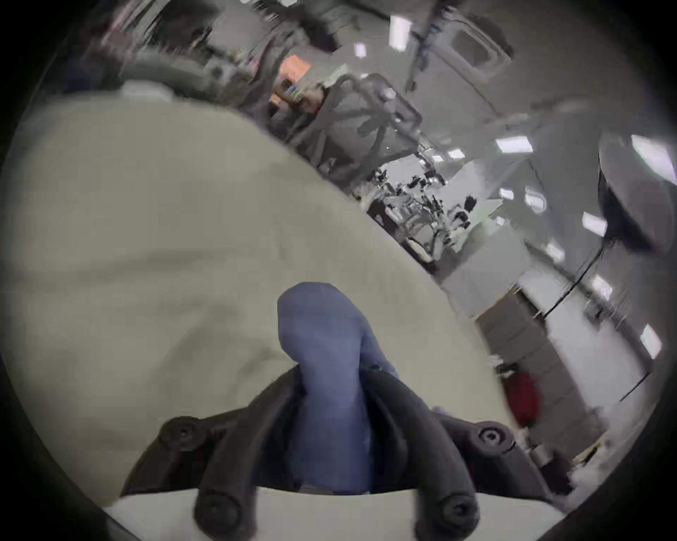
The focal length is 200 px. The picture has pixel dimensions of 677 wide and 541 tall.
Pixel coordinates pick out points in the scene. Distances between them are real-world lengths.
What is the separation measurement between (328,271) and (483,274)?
3.44 meters

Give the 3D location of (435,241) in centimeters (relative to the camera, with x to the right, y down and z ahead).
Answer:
(152.4, -46.5, 292.9)

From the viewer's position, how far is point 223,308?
0.559 feet

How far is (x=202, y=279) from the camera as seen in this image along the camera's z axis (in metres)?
0.17

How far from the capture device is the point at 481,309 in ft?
9.80

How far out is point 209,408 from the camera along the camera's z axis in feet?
0.34

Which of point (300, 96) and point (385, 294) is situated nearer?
point (385, 294)

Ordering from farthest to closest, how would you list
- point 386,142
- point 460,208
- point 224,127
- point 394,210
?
point 394,210, point 460,208, point 386,142, point 224,127

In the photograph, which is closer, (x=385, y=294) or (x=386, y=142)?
(x=385, y=294)

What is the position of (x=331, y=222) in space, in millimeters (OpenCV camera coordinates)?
(-21, -135, 540)

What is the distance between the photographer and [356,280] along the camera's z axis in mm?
401

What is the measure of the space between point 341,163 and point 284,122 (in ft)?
1.93

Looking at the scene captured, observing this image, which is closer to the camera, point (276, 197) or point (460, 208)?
point (276, 197)

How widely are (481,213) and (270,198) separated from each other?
413.5 cm

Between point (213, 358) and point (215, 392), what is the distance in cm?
2.8

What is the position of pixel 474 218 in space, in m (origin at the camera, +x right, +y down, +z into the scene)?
(2.639, -1.019, 3.261)

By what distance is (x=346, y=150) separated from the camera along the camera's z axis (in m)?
0.89

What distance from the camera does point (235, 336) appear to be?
16.0 cm

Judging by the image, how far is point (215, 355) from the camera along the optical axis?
13.5 cm

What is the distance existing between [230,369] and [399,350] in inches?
10.98

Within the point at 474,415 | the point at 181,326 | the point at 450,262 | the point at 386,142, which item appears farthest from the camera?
the point at 450,262

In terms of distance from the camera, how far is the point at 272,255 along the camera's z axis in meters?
0.28

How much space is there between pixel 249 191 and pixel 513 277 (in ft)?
12.79
